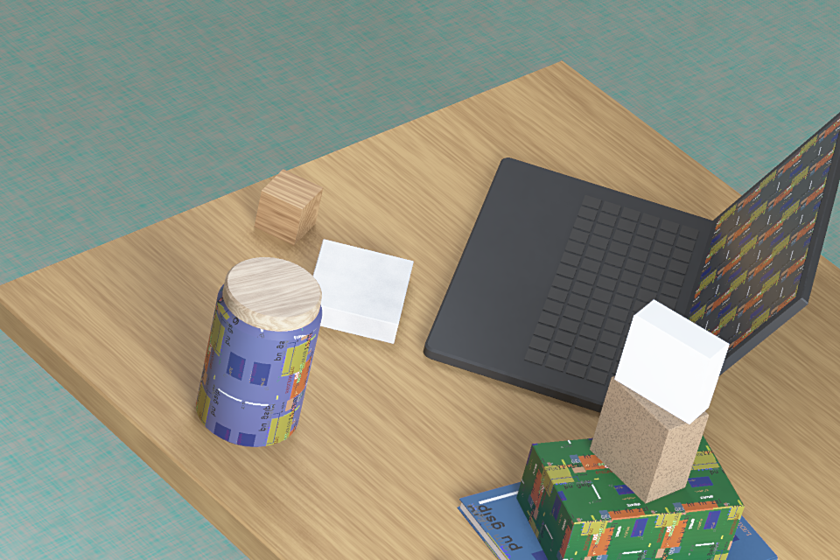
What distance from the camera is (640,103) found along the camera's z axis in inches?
167.75

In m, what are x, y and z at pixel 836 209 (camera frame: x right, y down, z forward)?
(0.540, -0.091, 4.159)

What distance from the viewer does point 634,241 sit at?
2.959 m

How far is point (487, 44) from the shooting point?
4.301 metres

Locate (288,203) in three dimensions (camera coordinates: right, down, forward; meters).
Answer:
(-0.117, -0.068, 2.854)

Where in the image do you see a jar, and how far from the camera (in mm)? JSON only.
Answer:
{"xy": [260, 352], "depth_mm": 2583}

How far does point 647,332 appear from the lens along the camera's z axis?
2527 millimetres

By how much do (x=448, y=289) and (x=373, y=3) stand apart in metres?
1.524

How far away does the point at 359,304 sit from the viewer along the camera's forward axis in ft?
9.163

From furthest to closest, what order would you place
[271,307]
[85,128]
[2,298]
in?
[85,128], [2,298], [271,307]

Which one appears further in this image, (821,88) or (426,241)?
(821,88)

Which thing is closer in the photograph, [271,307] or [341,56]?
[271,307]

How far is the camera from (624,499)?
258.2cm

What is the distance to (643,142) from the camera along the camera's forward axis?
3.109 meters

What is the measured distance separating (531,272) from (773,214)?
22.3 centimetres

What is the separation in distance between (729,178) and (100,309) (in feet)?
5.164

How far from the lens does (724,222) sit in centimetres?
297.3

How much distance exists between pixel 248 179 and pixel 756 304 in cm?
133.1
